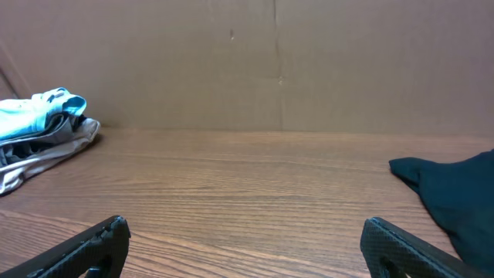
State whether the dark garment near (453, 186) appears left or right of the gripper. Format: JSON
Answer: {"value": "right"}
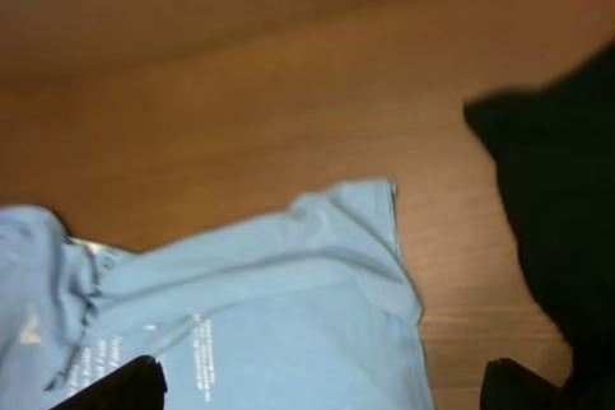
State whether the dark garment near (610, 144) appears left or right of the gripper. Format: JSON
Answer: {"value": "right"}
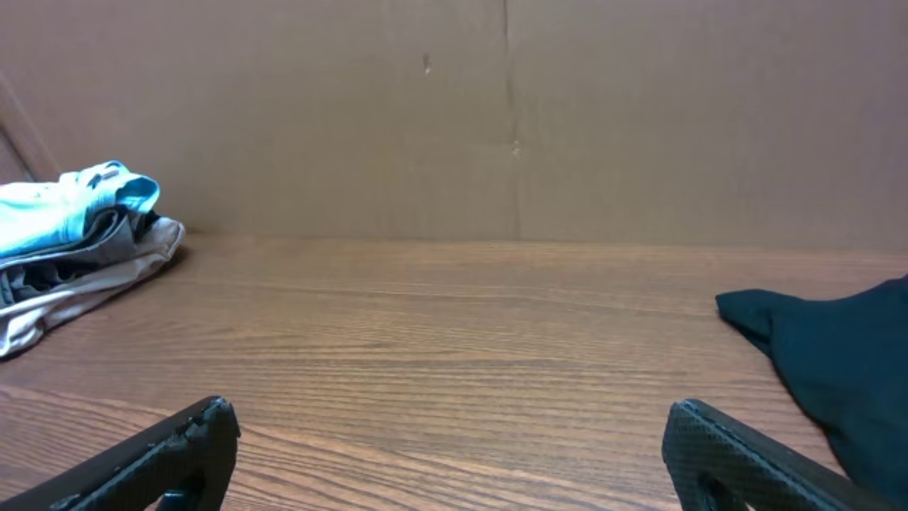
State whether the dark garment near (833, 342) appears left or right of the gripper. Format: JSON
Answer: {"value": "right"}
